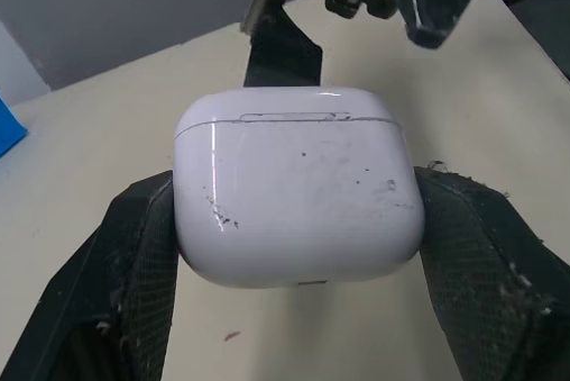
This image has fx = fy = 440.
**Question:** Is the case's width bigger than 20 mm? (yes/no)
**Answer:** yes

